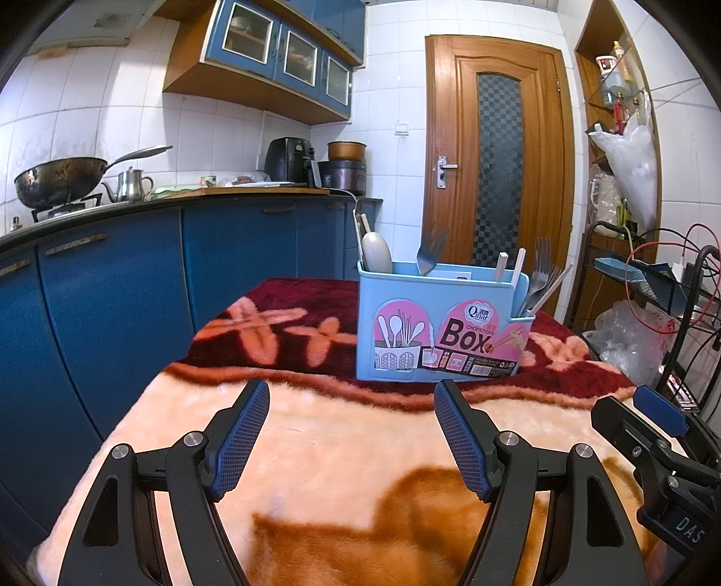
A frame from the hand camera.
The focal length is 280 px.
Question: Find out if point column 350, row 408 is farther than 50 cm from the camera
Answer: no

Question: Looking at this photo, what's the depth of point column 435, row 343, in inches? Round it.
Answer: 10 in

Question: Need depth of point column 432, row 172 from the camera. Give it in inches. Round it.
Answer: 53 in

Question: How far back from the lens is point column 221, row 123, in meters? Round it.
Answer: 1.01 m

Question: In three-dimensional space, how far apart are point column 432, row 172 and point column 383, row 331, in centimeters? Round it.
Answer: 138 cm

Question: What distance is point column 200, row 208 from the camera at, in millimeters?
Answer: 601 mm

